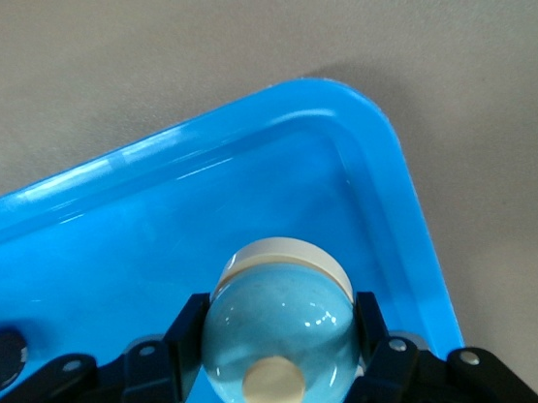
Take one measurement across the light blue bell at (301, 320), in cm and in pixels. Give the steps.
True span ≈ 5.3 cm
Edge pixels: (205, 320), (355, 320)
Apparent span = 355 - 205 = 150 px
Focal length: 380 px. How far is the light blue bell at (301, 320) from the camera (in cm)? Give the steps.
Depth = focal length * true span / apparent span = 380 * 5.3 / 150 = 13.4 cm
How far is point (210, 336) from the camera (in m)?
0.127
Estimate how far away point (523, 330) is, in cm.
20.1
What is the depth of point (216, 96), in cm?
17.6
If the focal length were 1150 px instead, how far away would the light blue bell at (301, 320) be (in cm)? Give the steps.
Depth = focal length * true span / apparent span = 1150 * 5.3 / 150 = 40.6 cm
